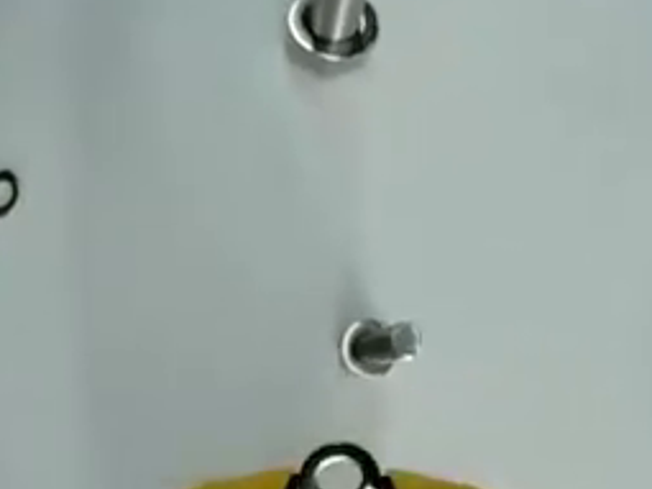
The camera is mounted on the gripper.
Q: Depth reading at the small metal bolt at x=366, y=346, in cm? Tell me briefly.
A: Roughly 18.2 centimetres.
